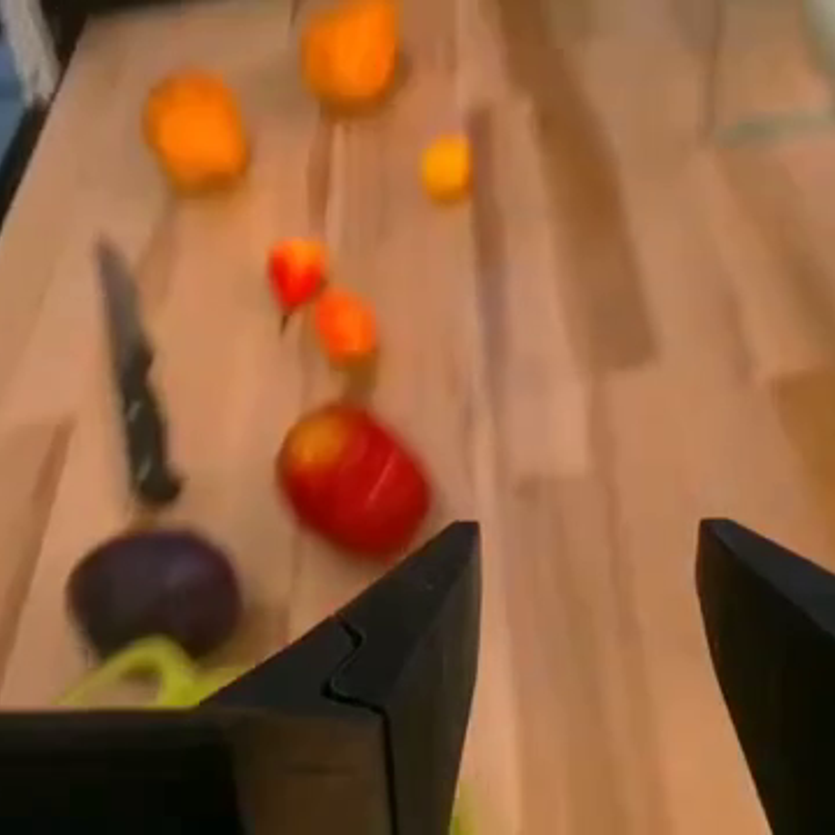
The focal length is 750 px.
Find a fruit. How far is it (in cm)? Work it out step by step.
Position in the image: (353, 478)
Endpoints: (309, 527), (397, 438)
Size in pixels = sqrt((397 - 309)^2 + (527 - 438)^2) = 125 px
Actual size: about 4.9 cm
Distance from the camera = focal length * actual size / size in pixels = 750 * 4.9 / 125 = 29.4 cm
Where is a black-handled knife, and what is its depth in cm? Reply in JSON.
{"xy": [147, 432], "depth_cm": 37.1}
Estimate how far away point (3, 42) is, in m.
0.63
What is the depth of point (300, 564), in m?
0.33
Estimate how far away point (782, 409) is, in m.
0.34
